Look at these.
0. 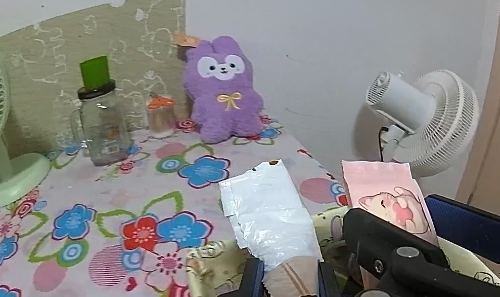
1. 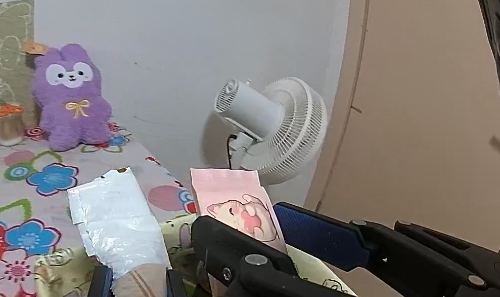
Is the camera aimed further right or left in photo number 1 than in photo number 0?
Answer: Right
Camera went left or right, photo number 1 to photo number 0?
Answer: Left
